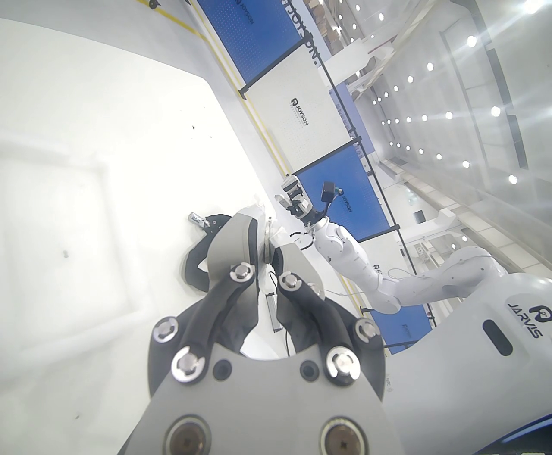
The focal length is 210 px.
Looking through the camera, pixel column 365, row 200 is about 304 cm away.
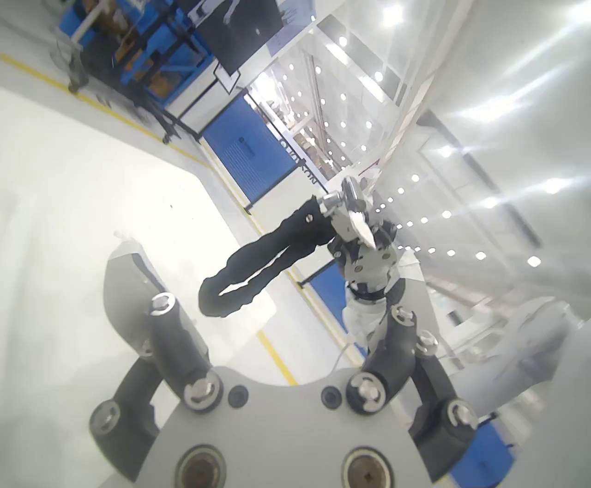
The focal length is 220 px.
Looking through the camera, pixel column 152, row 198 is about 53 cm away.
